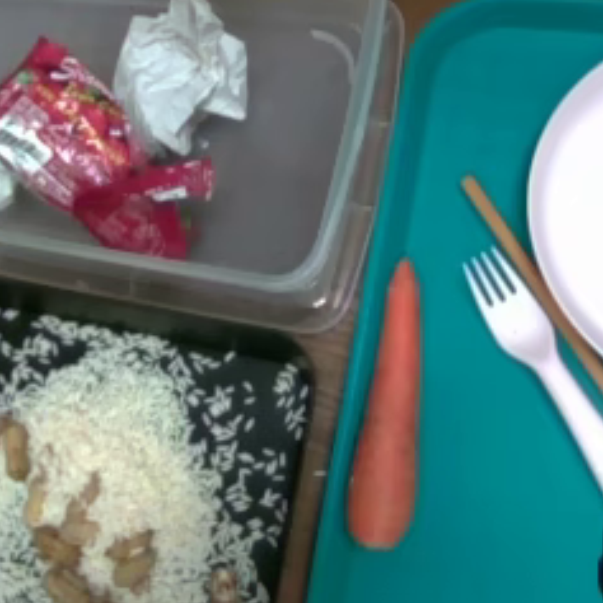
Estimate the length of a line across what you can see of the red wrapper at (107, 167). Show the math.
Physical span ~ 12.3 cm
Opposite edges: (2, 83), (189, 232)
Apparent span = sqrt((189 - 2)**2 + (232 - 83)**2) = 239 px
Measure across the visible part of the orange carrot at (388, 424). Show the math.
Physical span ~ 13.1 cm
Opposite edges: (376, 548), (405, 260)
Apparent span = sqrt((405 - 376)**2 + (548 - 260)**2) = 289 px
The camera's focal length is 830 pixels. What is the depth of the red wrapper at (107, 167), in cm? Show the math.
Distance from the camera = focal length * physical span / apparent span = 830 * 12.3 / 239 = 42.7 cm
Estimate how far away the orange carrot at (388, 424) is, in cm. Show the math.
Distance from the camera = focal length * physical span / apparent span = 830 * 13.1 / 289 = 37.6 cm
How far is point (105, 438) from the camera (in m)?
0.417
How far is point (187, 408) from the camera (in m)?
0.415
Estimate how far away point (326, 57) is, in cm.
45.2
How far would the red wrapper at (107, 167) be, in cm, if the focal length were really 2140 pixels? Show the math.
Distance from the camera = focal length * physical span / apparent span = 2140 * 12.3 / 239 = 110.1 cm
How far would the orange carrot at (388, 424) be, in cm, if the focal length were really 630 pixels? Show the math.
Distance from the camera = focal length * physical span / apparent span = 630 * 13.1 / 289 = 28.6 cm
